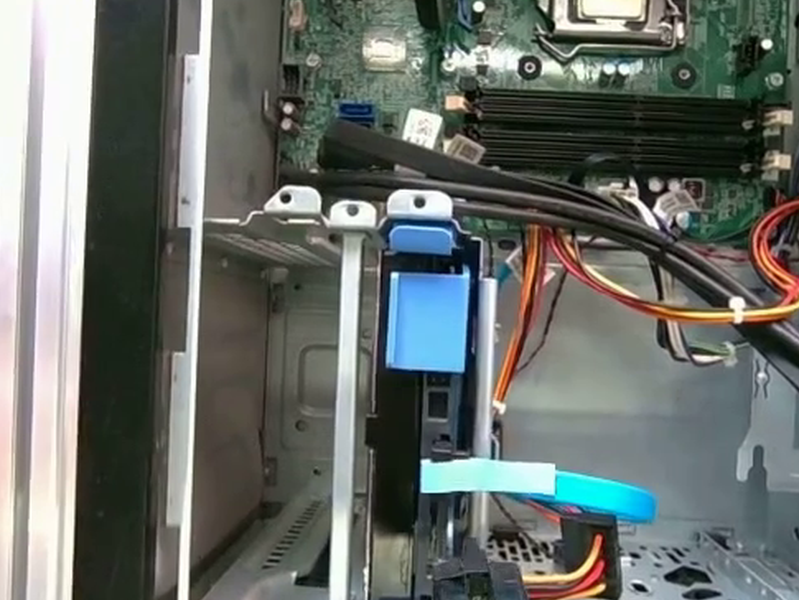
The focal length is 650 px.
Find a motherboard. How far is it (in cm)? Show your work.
Location: (513, 48)
Edges: (284, 75), (787, 84)
Size in pixels = √((787 − 284)² + (84 − 75)²) = 503 px
True size ≈ 24.2 cm
Distance = focal length × true size ÷ size in pixels = 650 × 24.2 ÷ 503 = 31.3 cm
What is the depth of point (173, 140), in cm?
16.3
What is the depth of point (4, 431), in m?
0.334
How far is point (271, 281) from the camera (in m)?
0.325
